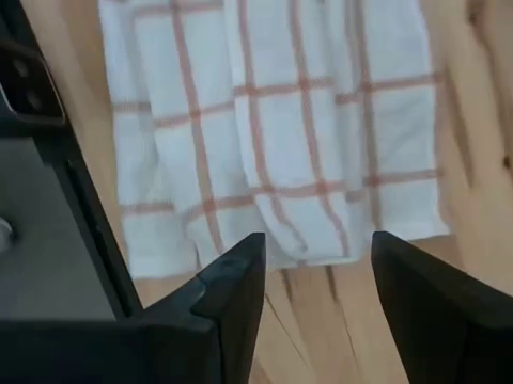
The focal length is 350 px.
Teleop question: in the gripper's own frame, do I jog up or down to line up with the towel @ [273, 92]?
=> To aim directly at the towel @ [273, 92], the end effector must shift, in its own frame, up.
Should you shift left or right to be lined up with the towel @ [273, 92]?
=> To reach the towel @ [273, 92], the hand has to go left.
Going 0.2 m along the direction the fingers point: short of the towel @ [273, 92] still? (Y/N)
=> N
